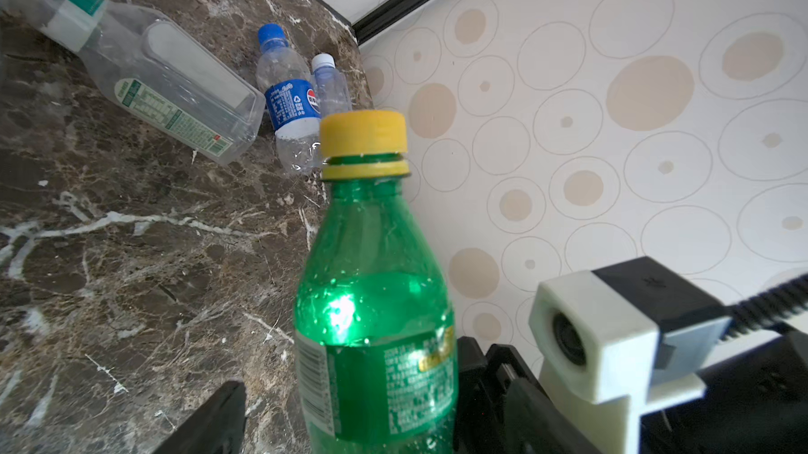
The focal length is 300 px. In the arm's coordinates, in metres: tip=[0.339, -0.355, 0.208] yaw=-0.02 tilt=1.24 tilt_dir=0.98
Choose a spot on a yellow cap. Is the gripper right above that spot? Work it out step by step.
Yellow cap: at (363, 131)
Where the gripper would land: (103, 392)
Gap right in the picture: about -0.033 m (measured parallel to the ground, though from here the point appears right of the landing spot)
Gap up in the picture: about 0.067 m
Picture right, in the arm's axes = (cos(yaw), sin(yaw)) = (cos(-0.02), sin(-0.02)) = (1.000, -0.020)
Picture up, in the arm's axes = (-sin(yaw), cos(yaw)) = (0.020, 1.000)
Move = gap right * picture right + gap up * picture up = -0.033 * (1.000, -0.020) + 0.067 * (0.020, 1.000) = (-0.032, 0.068) m
New position = tip + move = (0.339, -0.355) + (-0.032, 0.068) = (0.307, -0.287) m
Distance to move = sqrt((-0.032)^2 + 0.068^2) = 0.075 m
Lined up (within 0.02 m)? 0.075 >= 0.02, so no
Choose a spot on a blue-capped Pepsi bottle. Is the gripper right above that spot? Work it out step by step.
Blue-capped Pepsi bottle: at (285, 83)
Where the gripper would land: (103, 392)
Gap right in the picture: about 0.056 m
Gap up in the picture: about 0.278 m
Picture right, in the arm's axes = (cos(yaw), sin(yaw)) = (cos(-0.02), sin(-0.02)) = (1.000, -0.020)
Picture up, in the arm's axes = (-sin(yaw), cos(yaw)) = (0.020, 1.000)
Move = gap right * picture right + gap up * picture up = 0.056 * (1.000, -0.020) + 0.278 * (0.020, 1.000) = (0.062, 0.277) m
New position = tip + move = (0.339, -0.355) + (0.062, 0.277) = (0.401, -0.078) m
Distance to move = sqrt(0.062^2 + 0.277^2) = 0.284 m
Lined up (within 0.02 m)? 0.284 >= 0.02, so no
